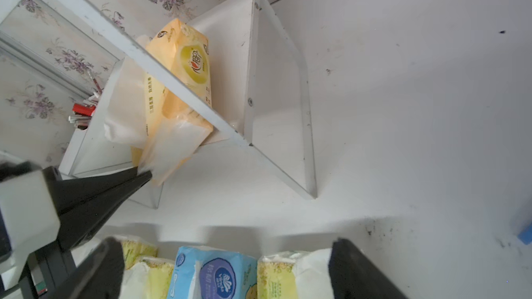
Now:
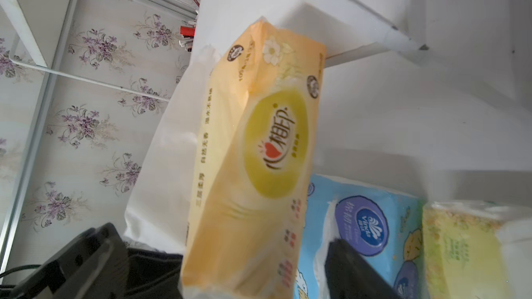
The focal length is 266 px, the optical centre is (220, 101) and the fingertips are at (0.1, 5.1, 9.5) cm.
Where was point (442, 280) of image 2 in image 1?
out of view
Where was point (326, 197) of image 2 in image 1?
[193, 263]
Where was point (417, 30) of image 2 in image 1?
[248, 135]
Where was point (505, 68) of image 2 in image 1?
[300, 168]
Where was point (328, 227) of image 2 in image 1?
[193, 288]
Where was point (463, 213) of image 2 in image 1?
[279, 261]
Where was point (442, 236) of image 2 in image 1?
[267, 281]
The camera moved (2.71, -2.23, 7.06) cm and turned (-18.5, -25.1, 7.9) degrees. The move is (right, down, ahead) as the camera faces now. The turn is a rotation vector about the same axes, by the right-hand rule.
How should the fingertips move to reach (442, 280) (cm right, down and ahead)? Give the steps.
In image 1: out of view, so can't triangulate
Estimated depth ≈ 18.4 cm
Right of the camera ≈ 15.4 cm
Down from the camera ≈ 11.6 cm
From the fingertips = (right, down, depth) − fingertips = (15.4, 11.6, 18.4) − (0.1, 5.1, 9.5) = (15.3, 6.5, 8.9) cm
Would the fingertips close on that exact spot? no
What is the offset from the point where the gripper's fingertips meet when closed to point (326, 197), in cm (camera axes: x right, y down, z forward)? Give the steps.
In image 1: (193, 263)
Lens distortion: small, but non-square pixels can throw off triangulation
Estimated depth ≈ 25.1 cm
Right of the camera ≈ 10.0 cm
Down from the camera ≈ 8.4 cm
From the fingertips = (right, down, depth) − fingertips = (10.0, 8.4, 25.1) − (0.1, 5.1, 9.5) = (9.9, 3.3, 15.6) cm
Would the fingertips close on that exact spot? no
